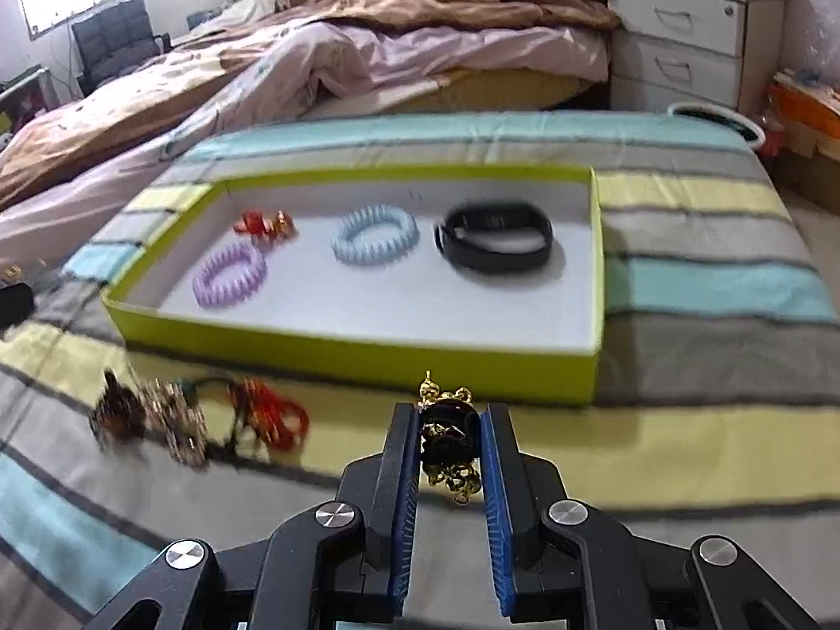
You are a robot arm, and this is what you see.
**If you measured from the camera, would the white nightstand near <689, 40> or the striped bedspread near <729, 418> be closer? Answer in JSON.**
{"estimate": "striped bedspread"}

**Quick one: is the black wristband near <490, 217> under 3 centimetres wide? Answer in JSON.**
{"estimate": false}

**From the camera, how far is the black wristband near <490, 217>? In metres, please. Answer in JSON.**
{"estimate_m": 0.289}

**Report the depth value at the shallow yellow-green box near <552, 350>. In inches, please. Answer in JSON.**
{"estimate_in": 7.1}

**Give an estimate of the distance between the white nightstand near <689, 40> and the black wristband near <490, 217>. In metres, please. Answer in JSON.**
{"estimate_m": 1.075}

